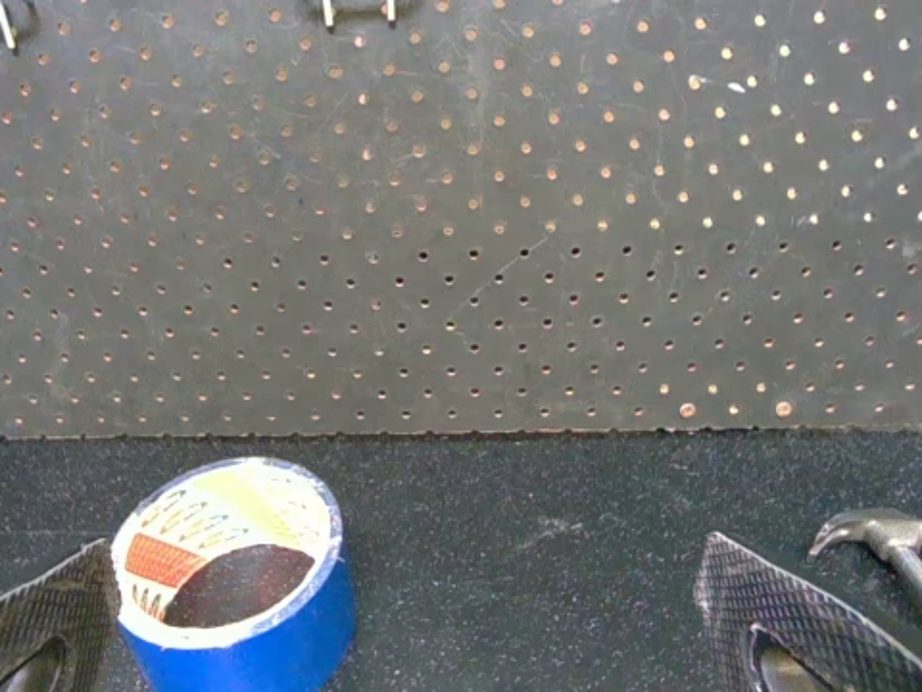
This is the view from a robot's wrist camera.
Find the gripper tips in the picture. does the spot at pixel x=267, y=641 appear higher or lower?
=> Lower
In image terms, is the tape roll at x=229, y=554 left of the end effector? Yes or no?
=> Yes
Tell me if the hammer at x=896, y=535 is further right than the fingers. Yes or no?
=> Yes
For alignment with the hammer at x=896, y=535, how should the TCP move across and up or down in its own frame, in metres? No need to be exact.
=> 0.20 m right, then 0.12 m down
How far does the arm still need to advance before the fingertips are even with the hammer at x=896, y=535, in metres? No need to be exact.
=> 0.13 m
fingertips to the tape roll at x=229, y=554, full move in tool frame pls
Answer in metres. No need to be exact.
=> 0.09 m left, then 0.15 m down, then 0.14 m forward
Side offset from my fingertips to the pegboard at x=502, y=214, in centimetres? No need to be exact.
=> 4 cm right
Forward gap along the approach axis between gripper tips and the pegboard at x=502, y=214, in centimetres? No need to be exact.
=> 24 cm
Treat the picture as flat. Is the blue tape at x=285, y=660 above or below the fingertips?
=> Below
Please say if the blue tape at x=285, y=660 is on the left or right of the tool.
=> Left
